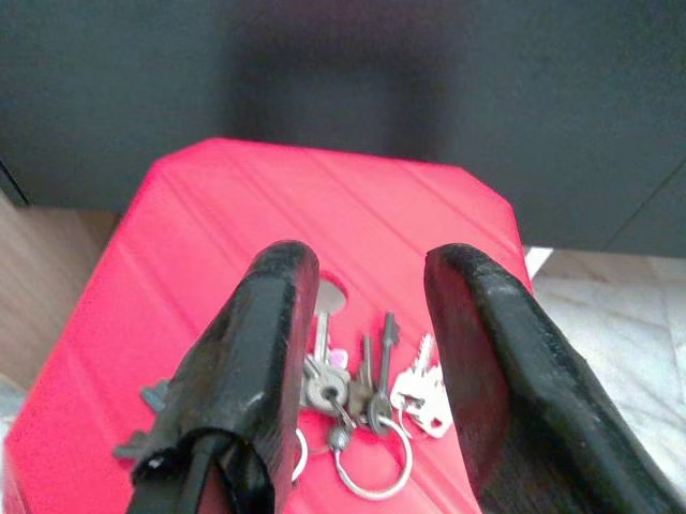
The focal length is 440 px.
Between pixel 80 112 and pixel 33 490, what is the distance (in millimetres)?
362

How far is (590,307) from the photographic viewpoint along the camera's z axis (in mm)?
811

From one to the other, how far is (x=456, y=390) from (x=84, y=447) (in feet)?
0.57

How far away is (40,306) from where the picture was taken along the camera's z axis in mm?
616

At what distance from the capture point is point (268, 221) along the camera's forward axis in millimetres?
272

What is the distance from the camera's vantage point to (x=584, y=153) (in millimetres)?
452

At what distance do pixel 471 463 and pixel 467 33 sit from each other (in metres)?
0.37

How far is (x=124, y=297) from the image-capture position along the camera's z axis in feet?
0.75

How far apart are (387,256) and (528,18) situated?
0.24 meters

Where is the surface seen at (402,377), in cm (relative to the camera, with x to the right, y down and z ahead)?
(2.8, 6.1, 20.5)

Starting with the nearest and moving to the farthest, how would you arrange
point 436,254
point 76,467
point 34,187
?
point 436,254 → point 76,467 → point 34,187

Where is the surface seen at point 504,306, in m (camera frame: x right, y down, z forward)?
(0.025, 0.009, 0.067)

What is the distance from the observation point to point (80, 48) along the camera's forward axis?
0.37 metres

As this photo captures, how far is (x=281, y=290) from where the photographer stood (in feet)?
0.23

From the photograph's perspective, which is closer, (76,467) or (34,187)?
(76,467)

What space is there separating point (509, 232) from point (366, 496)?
18.7 centimetres

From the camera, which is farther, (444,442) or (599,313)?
(599,313)

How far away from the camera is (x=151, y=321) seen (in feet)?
0.72

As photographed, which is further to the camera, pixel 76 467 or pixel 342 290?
pixel 342 290

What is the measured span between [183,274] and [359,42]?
0.25 meters

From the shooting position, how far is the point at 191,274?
241 mm

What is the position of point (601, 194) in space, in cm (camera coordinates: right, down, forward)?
(30.0, -6.3, 49.8)

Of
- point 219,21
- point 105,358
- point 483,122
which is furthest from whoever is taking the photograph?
point 483,122
